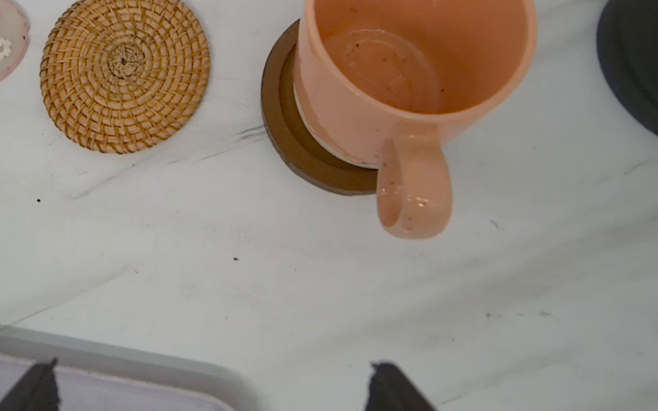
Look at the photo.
Could you estimate how far the brown coaster at x=284, y=127 is from the camera? Reply in plain English.

The depth at the brown coaster at x=284, y=127 is 27.9 centimetres.

Range to the tabletop at x=591, y=310? Reply in plain English.

Along the camera's viewing axis, the tabletop at x=591, y=310 is 30.0 centimetres out.

Depth reading at the peach mug at x=416, y=29? Reply in plain English.

The camera sees the peach mug at x=416, y=29 at a depth of 27.5 centimetres.

